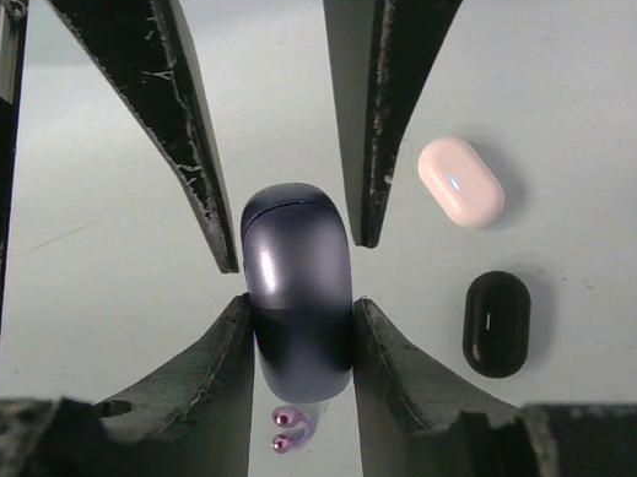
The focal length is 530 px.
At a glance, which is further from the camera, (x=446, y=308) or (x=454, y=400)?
(x=446, y=308)

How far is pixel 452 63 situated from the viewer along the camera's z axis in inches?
15.29

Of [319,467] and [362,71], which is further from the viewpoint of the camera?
[319,467]

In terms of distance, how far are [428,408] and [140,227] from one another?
0.35 m

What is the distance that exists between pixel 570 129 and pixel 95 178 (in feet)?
1.14

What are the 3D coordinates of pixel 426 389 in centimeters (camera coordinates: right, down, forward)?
(1.7, 2.4, 8.3)

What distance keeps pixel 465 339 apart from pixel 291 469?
0.466 ft

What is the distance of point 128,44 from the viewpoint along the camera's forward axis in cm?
9.5

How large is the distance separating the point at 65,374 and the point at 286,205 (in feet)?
1.05

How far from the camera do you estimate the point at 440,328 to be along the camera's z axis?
35.2cm

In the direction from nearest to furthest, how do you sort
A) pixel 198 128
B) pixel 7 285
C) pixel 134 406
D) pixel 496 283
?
pixel 134 406 → pixel 198 128 → pixel 496 283 → pixel 7 285

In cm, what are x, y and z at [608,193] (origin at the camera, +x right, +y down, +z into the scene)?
(19.5, -3.1, 35.8)

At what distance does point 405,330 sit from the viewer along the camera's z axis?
1.161 feet

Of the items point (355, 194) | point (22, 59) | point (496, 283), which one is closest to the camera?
point (355, 194)

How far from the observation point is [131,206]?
0.39m

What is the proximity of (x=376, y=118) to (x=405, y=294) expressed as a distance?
25.2 cm

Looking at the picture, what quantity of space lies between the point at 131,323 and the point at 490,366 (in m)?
0.25

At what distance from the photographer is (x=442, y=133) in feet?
1.24

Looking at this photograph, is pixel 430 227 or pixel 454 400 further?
pixel 430 227

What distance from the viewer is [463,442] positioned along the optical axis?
0.04 metres

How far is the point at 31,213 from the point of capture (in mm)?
401

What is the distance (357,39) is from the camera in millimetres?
117

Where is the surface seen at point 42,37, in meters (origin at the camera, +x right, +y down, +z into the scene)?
(-0.228, -0.166, 0.432)
